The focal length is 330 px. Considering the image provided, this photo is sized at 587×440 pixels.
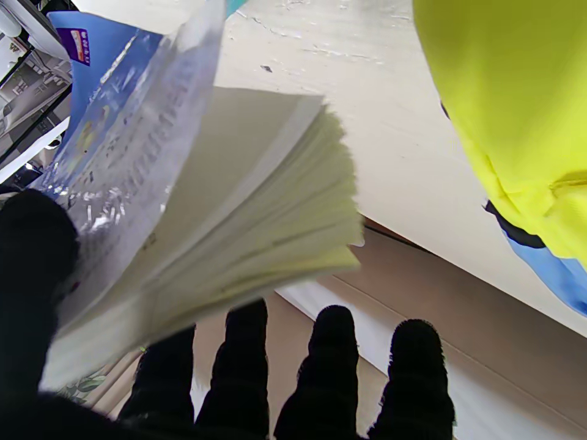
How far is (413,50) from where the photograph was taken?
0.244m

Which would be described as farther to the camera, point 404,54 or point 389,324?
point 389,324

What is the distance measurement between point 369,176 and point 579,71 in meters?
0.296

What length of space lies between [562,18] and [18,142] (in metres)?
1.466

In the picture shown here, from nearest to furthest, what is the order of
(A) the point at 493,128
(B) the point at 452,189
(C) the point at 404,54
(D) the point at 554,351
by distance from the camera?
(A) the point at 493,128, (C) the point at 404,54, (B) the point at 452,189, (D) the point at 554,351

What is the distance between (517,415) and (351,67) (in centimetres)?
41.9

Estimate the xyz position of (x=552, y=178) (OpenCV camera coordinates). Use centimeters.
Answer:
(11.2, -1.8, 16.5)

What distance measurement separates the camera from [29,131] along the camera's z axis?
1.107 metres

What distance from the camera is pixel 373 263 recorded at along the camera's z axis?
562mm

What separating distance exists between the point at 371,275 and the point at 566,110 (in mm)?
432

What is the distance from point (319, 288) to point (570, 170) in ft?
1.407

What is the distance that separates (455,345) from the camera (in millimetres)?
460

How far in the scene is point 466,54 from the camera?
0.133 meters

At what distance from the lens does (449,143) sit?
29.0 cm

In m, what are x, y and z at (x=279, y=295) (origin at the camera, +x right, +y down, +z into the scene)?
(-0.028, 0.135, 0.599)

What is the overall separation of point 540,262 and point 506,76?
0.528 feet

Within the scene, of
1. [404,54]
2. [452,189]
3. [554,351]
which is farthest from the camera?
[554,351]

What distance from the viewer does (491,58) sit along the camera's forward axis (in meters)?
0.133

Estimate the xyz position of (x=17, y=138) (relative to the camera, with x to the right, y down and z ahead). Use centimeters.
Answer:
(-102.4, -30.7, 110.0)

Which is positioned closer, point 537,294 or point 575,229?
point 575,229

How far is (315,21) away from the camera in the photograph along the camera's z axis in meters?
0.282

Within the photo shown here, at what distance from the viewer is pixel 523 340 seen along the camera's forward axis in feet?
1.474

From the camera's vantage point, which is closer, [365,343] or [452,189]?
[452,189]
